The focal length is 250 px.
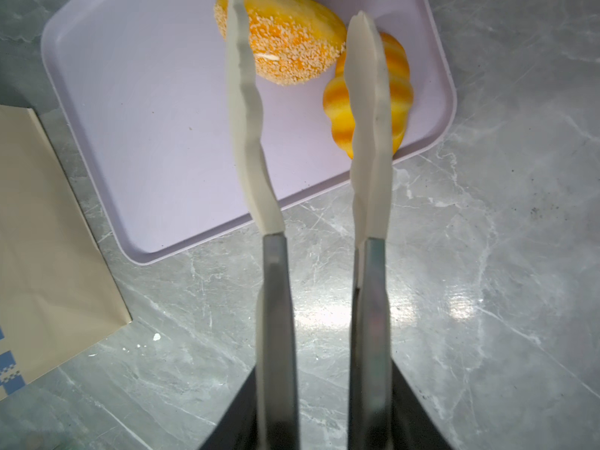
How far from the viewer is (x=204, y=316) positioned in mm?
315

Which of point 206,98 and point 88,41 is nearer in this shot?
point 206,98

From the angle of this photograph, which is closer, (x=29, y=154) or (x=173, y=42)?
(x=173, y=42)

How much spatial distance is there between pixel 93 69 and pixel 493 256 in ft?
1.47

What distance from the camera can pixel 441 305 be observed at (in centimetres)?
22.2

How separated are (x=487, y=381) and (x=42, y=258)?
1.523ft

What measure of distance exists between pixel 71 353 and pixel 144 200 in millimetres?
167

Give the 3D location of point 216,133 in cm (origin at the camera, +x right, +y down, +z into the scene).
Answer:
(-8.3, -8.8, 26.4)

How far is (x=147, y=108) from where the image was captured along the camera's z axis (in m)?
0.29

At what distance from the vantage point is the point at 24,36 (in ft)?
1.08

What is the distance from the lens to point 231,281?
0.965 feet

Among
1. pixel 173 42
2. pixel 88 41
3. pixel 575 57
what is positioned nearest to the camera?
pixel 575 57

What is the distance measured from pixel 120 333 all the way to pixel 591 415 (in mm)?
517

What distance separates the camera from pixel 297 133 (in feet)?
0.78

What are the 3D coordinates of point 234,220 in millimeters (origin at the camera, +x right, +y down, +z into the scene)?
(-67, -5, 276)

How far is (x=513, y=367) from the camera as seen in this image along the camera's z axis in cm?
21.1

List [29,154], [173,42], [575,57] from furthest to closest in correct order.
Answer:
[29,154]
[173,42]
[575,57]

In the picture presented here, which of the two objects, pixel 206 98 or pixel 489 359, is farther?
pixel 206 98

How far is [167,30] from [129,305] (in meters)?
0.31

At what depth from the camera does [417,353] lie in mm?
238

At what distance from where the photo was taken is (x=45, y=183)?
1.076ft

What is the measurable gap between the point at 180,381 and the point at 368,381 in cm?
36.6

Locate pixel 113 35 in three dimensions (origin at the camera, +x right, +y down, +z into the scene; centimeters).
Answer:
(-19.7, -19.0, 28.4)
